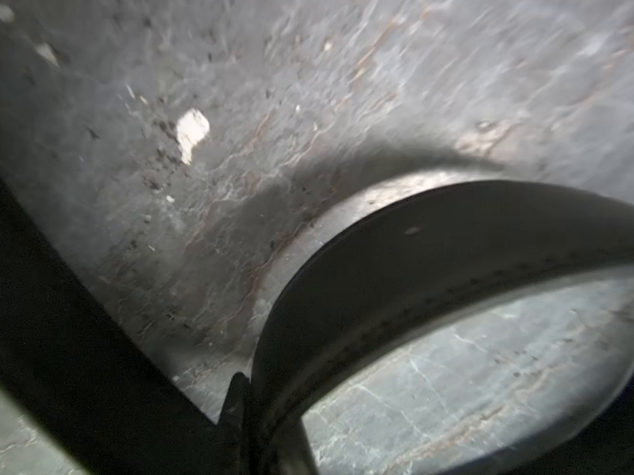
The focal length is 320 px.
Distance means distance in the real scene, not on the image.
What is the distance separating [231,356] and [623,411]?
132mm

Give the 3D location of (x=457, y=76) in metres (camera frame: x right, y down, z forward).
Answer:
(0.033, -0.037, 0.082)

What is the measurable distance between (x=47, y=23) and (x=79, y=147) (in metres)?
0.028

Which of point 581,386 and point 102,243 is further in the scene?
point 581,386

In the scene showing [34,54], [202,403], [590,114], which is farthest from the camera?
[202,403]

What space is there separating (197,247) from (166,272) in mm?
13

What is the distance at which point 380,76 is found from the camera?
80 mm

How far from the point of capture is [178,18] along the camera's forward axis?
68 mm

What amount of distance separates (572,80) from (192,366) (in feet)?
0.421

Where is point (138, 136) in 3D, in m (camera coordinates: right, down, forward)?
(-0.047, -0.025, 0.076)

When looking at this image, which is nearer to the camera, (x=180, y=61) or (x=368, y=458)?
(x=180, y=61)

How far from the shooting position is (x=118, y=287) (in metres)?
0.091

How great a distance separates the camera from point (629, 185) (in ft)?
0.324

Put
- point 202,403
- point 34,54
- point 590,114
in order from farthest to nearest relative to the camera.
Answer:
point 202,403 → point 590,114 → point 34,54

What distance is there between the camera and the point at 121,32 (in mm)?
67

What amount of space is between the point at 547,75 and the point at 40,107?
126 millimetres

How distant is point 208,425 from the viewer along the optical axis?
11.1 centimetres

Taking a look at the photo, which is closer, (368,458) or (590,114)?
(590,114)

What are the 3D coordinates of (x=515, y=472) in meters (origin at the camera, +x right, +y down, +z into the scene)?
(0.071, 0.081, 0.138)

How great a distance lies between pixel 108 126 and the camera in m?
0.074

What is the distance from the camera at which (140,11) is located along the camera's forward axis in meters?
0.066

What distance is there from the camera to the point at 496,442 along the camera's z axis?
13.0cm
